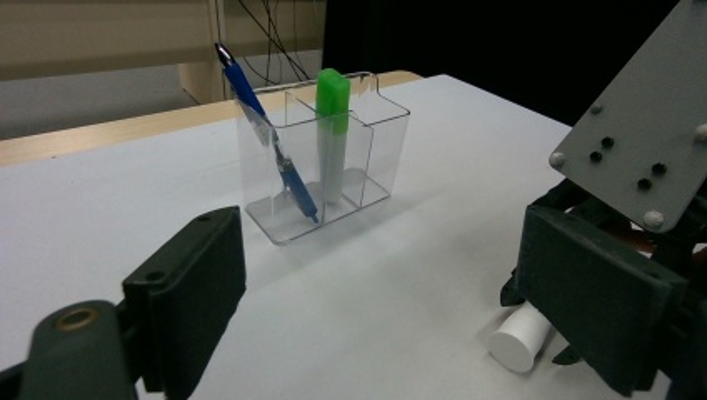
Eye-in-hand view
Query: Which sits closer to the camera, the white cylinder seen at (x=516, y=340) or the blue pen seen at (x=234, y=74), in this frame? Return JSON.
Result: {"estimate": "white cylinder"}
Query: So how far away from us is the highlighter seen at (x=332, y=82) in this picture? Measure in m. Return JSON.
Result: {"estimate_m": 0.237}
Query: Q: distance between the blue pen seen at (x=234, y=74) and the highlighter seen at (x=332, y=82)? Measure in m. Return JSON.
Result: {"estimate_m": 0.066}
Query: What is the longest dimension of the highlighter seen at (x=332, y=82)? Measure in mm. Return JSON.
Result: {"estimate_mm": 101}
